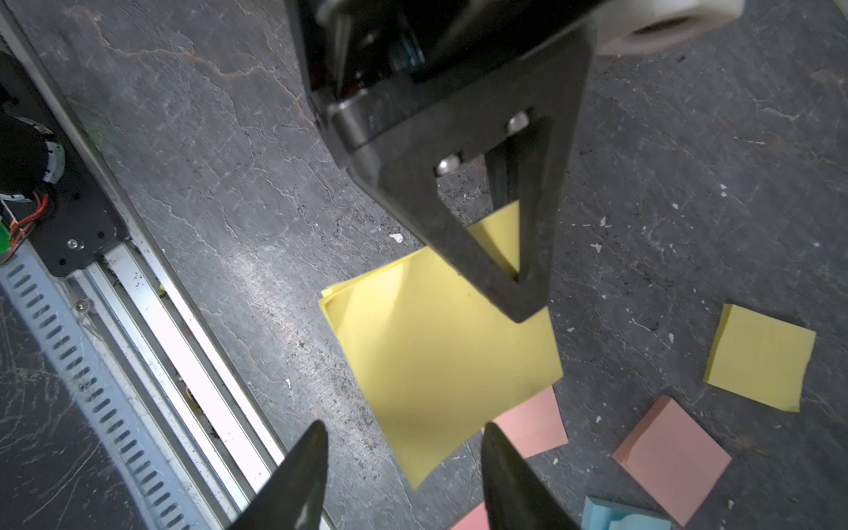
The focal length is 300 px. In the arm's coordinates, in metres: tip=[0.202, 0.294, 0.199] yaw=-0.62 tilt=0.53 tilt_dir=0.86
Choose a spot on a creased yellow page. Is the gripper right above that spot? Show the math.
Creased yellow page: at (445, 363)
Spot straight below the gripper: (408, 413)
Offset right in the image ≈ 0.014 m
Offset up in the image ≈ 0.018 m
Image right, in the arm's axes = (cos(yaw), sin(yaw)) = (cos(-0.62), sin(-0.62)) = (0.814, -0.581)
Image up, in the arm's axes = (-sin(yaw), cos(yaw)) = (0.581, 0.814)
Move = offset right · image right + offset up · image up = 0.014 · (0.814, -0.581) + 0.018 · (0.581, 0.814) = (0.022, 0.007) m
Target = tip + move = (0.202, 0.294) + (0.022, 0.007) = (0.224, 0.301) m
Distance to move = √(0.022² + 0.007²) = 0.023 m
Lined up (within 0.02 m)? 0.023 ≥ 0.02, so no
